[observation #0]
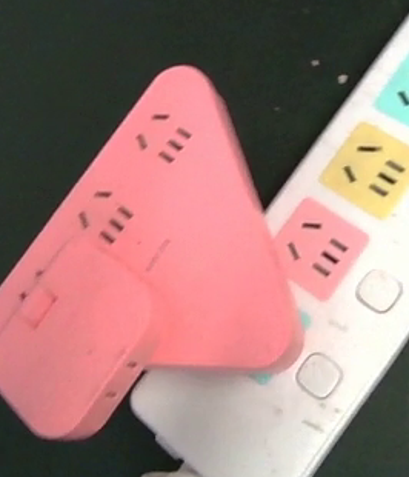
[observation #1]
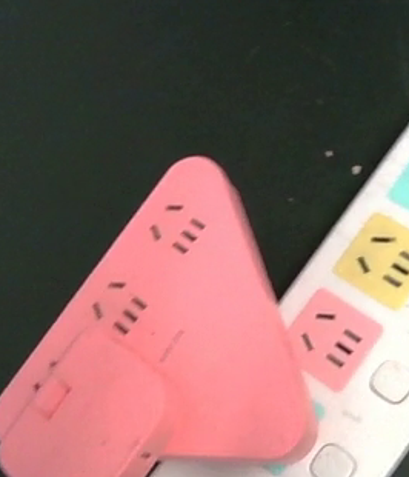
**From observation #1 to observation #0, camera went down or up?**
Down

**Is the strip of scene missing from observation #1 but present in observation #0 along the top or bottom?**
Bottom

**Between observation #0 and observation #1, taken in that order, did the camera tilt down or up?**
Up

